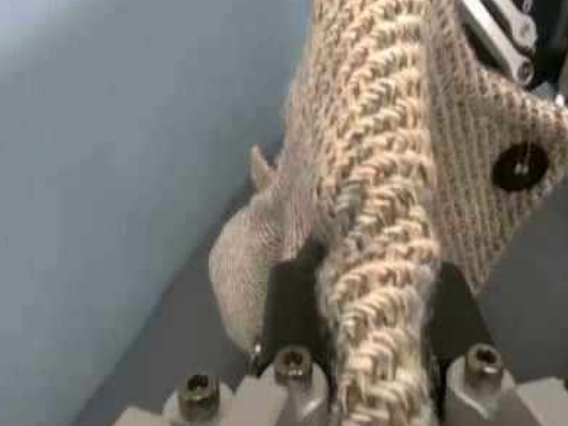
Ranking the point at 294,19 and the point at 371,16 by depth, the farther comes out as the point at 294,19.
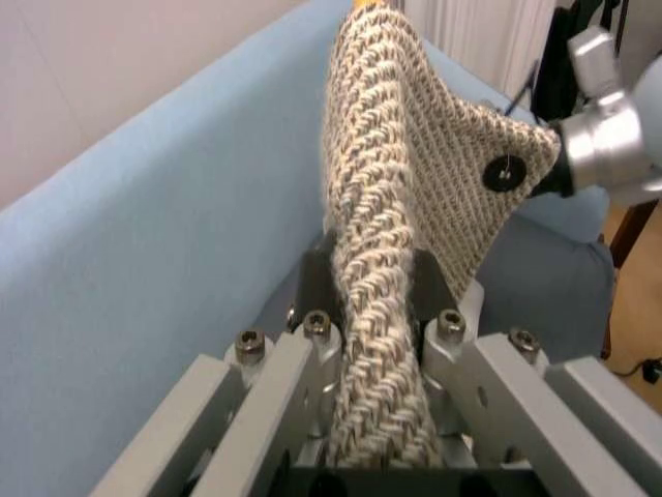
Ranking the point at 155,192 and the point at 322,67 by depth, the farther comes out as the point at 322,67.
